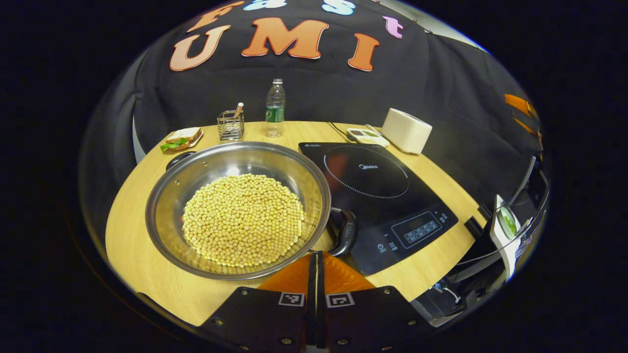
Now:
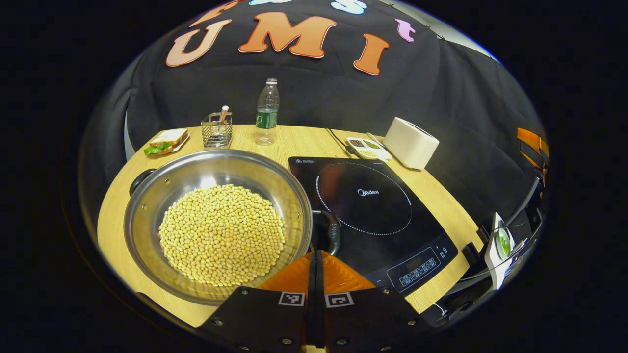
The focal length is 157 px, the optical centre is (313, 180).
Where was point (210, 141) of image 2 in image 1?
[224, 135]
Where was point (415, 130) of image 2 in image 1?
[409, 118]
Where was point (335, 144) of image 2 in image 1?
[337, 135]
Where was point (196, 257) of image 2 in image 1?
[221, 224]
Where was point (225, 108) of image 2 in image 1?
[241, 104]
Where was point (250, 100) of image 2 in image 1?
[256, 99]
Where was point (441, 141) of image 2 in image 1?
[434, 127]
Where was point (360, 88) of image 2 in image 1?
[357, 84]
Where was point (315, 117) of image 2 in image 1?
[317, 112]
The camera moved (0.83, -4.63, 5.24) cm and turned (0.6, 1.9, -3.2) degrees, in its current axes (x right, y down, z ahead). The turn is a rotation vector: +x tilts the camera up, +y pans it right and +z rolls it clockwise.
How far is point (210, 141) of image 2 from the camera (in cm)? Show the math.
In image 1: (224, 135)
Lens distortion: too large to triangulate
Depth by eye ~ 35.0 cm
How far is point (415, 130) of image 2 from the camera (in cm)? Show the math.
In image 1: (409, 118)
Lens distortion: too large to triangulate
Depth by eye ~ 45.1 cm
